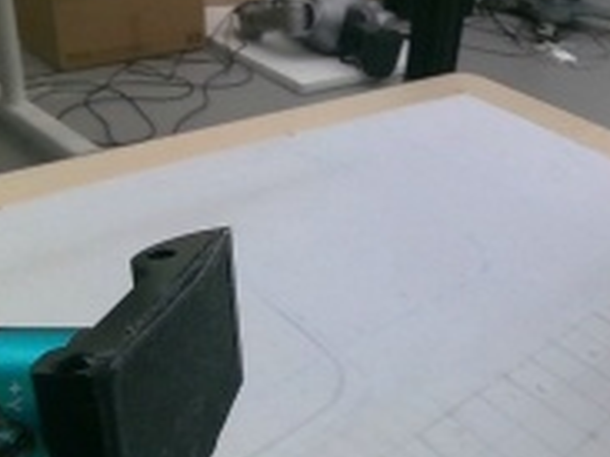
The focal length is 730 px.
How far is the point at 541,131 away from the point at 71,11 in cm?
206.0

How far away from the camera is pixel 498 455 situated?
11.15 inches

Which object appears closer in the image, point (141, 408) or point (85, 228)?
point (141, 408)

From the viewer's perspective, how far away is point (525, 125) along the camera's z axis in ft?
1.936

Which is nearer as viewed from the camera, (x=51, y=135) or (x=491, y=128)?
(x=491, y=128)

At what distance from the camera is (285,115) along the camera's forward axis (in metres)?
0.613

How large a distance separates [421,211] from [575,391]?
168mm

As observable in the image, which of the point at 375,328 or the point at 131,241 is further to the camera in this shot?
the point at 131,241

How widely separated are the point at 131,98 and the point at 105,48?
0.294 m

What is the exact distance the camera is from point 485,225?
440mm

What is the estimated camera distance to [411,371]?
32.5cm

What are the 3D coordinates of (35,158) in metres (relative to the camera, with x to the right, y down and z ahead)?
(-0.648, -0.170, 1.899)

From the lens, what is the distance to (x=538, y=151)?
0.542m

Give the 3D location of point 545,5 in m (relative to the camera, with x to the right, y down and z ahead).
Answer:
(1.129, -1.053, 3.284)

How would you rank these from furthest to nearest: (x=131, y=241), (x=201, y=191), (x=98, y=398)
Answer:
(x=201, y=191) → (x=131, y=241) → (x=98, y=398)

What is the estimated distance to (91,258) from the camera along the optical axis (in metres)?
0.390

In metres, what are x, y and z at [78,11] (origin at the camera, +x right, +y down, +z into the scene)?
(-0.678, -0.663, 2.358)

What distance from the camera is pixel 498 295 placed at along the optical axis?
1.240ft

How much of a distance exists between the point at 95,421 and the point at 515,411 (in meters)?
0.266

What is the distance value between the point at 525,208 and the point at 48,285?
28.5 centimetres

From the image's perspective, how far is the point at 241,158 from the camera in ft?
1.642

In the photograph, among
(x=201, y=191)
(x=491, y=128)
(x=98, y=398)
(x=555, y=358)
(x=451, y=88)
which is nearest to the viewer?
(x=98, y=398)
